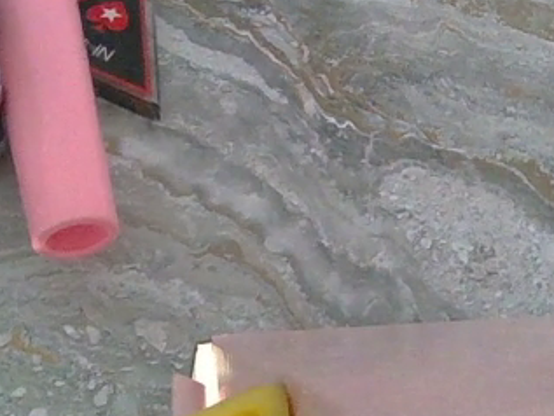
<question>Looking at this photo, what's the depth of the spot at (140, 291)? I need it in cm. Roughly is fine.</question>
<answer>20 cm</answer>
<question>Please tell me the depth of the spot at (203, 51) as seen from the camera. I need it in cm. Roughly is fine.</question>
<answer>25 cm</answer>
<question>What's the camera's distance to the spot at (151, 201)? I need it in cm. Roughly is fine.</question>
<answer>21 cm</answer>
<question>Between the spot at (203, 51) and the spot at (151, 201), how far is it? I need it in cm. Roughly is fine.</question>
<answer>7 cm</answer>
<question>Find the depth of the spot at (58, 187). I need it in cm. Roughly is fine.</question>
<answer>17 cm</answer>
